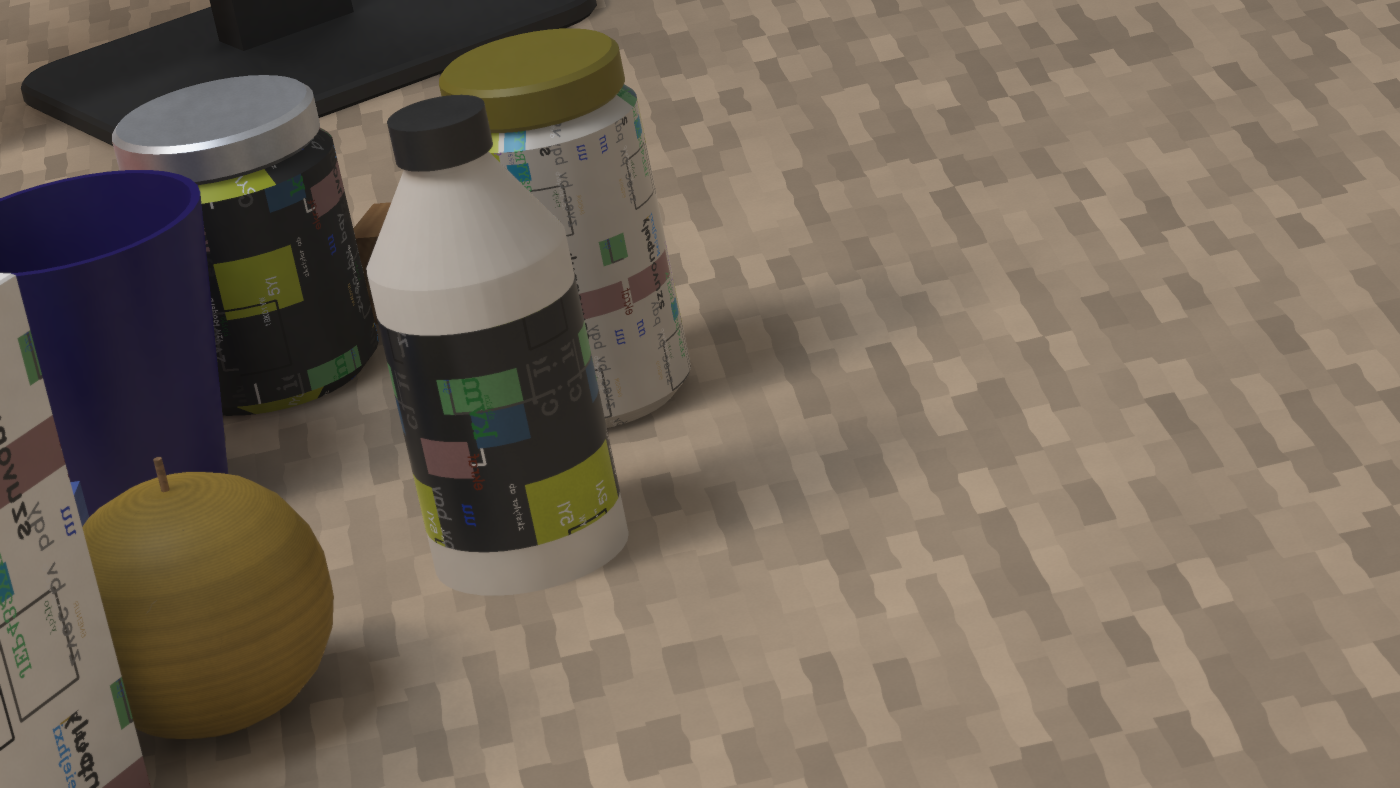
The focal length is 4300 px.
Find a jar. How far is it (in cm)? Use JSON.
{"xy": [264, 234], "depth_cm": 147.1}
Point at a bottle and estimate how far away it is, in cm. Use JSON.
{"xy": [490, 364], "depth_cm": 129.4}
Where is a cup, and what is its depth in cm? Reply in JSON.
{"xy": [120, 323], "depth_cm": 138.1}
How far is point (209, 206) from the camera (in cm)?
146.4
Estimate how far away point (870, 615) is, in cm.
126.4
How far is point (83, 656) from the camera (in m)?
1.208
